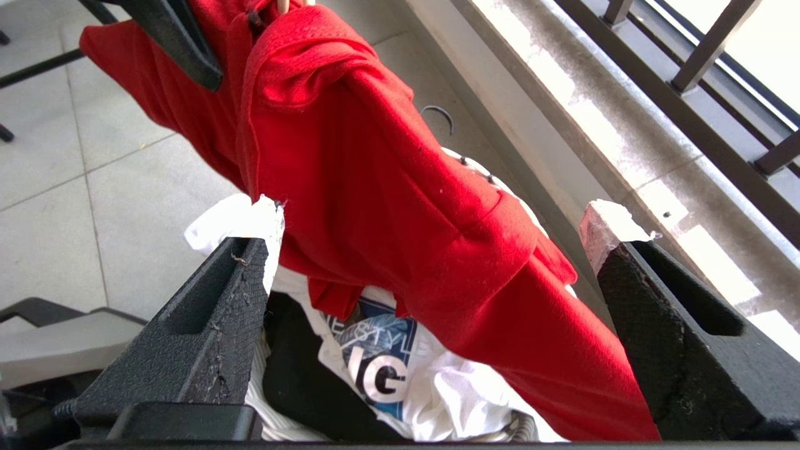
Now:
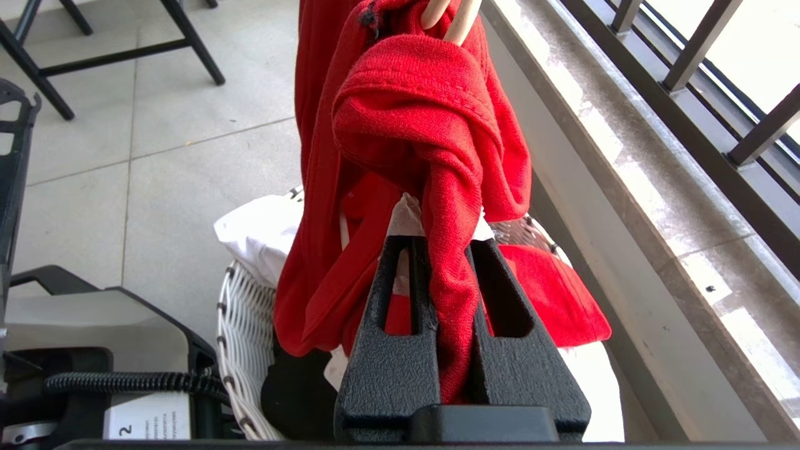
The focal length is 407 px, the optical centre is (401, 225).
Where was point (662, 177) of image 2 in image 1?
[613, 112]
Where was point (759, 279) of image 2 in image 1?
[710, 198]
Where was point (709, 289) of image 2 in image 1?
[665, 215]
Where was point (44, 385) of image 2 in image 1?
[52, 414]
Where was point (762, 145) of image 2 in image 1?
[703, 67]
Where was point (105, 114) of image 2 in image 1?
[47, 129]
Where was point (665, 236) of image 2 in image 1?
[622, 170]
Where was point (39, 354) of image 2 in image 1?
[39, 386]
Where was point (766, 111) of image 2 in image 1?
[705, 31]
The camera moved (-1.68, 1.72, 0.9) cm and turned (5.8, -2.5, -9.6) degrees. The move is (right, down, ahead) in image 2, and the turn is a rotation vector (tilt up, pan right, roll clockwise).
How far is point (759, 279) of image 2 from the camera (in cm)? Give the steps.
Match in image 1: (710, 198)
Lens distortion: small
Corrected for the turn = (710, 198) rotated by (-5.8, 2.5, 9.6) degrees = (737, 294)
Parallax in x = 737 - 759 = -22 px
Pixels from centre = 737 - 401 = 336 px
Depth = (focal length * move right - pixels from centre * move ahead) / parallax = (407 * (-1.68) - 336 * 0.9) / (-22) = (-683.76 - 302.4) / (-22) = -986.16 / (-22) = 44.8 cm
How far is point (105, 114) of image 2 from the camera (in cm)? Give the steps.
Match in image 1: (47, 129)
Lens distortion: small
Corrected for the turn = (47, 129) rotated by (-5.8, 2.5, 9.6) degrees = (101, 122)
Parallax in y = 122 - 114 = 8 px, too small to triangulate
Depth by eye ≈ 107.7 cm
